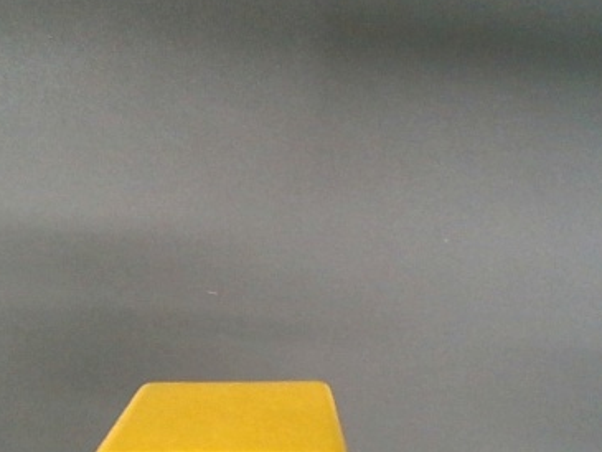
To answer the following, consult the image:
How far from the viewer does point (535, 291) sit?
0.395 m

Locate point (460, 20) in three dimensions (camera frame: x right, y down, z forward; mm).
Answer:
(90, -116, 376)

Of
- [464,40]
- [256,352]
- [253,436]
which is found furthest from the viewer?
[256,352]

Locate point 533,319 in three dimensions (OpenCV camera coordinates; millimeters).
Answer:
(142, 58, 398)

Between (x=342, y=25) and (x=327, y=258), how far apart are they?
13.6 cm

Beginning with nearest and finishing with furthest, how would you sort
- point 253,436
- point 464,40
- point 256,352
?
point 253,436
point 464,40
point 256,352

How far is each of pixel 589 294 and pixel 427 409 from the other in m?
0.121

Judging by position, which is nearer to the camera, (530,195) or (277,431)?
(277,431)

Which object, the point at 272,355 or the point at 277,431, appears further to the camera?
the point at 272,355

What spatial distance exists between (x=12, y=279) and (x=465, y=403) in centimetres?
30.1

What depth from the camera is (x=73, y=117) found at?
38.4 cm

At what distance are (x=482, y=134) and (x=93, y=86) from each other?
0.762 feet

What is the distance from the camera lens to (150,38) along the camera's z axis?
37.9cm

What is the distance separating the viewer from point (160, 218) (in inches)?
15.42

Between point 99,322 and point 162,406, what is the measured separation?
0.911 ft

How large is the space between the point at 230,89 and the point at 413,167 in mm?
118

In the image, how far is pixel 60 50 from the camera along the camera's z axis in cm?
38.0

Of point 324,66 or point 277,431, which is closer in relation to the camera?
point 277,431

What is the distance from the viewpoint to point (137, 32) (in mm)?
378

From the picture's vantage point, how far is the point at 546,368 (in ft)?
1.318

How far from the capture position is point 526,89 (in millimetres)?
381

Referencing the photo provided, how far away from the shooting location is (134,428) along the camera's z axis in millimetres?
128

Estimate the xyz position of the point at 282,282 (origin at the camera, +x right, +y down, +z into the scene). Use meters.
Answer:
(-0.012, 0.036, 0.396)
